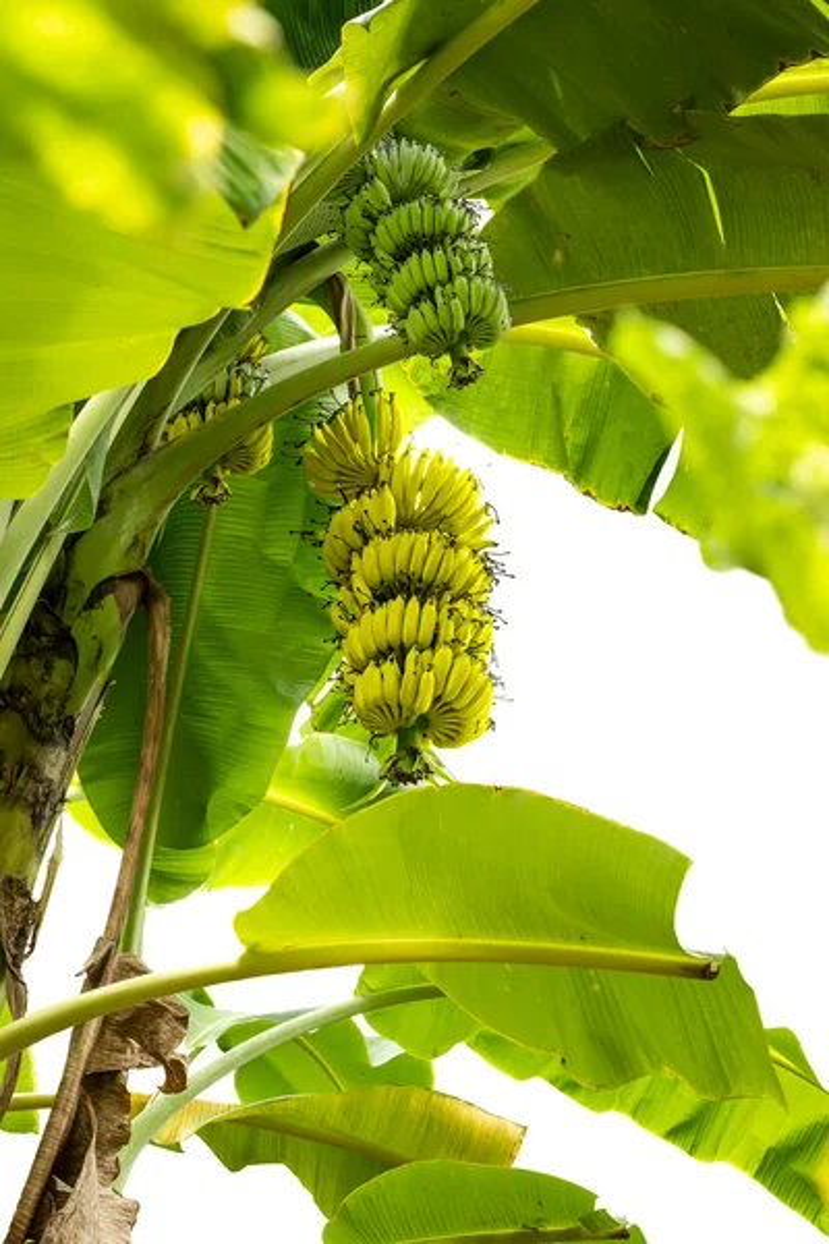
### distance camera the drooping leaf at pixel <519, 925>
3.54 meters.

